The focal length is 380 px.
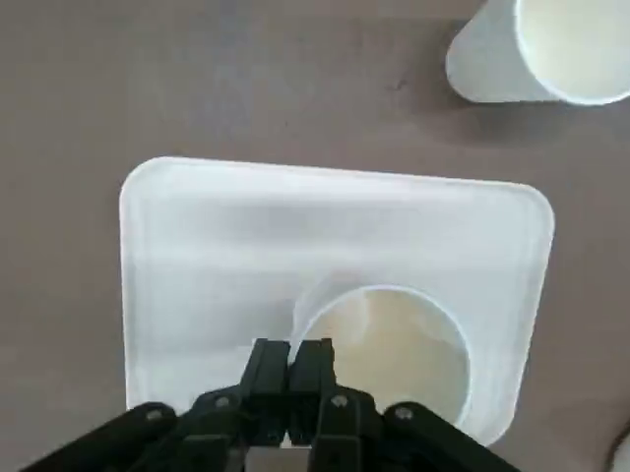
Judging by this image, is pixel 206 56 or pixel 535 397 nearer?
pixel 206 56

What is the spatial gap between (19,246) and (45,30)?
144 millimetres

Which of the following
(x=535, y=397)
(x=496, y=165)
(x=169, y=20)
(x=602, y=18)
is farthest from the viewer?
(x=535, y=397)

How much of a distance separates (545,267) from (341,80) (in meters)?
0.205

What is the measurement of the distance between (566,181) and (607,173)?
0.032 metres

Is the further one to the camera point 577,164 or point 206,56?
point 577,164

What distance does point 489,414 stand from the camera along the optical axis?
309mm

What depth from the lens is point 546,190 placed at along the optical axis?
28.0 cm

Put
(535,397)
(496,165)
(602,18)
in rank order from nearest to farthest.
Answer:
(602,18), (496,165), (535,397)

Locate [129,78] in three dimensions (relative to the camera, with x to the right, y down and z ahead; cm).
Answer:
(-12.3, -10.6, 24.7)

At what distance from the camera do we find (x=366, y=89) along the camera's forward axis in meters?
0.257

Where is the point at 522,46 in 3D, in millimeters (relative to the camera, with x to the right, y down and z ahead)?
(85, -80, 156)

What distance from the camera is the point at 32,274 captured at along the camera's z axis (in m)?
0.269

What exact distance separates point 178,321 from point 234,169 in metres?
0.118

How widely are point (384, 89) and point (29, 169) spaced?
0.807 ft

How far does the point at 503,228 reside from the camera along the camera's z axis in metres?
0.278

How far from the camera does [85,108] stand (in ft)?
0.816

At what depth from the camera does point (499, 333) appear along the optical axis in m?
0.295

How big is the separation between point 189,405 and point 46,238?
160 mm

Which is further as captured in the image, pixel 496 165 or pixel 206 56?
pixel 496 165

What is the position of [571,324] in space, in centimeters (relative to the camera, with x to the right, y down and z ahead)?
(20.4, 6.8, 30.4)

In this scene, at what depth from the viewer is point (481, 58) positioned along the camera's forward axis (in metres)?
0.197

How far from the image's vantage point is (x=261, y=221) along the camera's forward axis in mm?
266
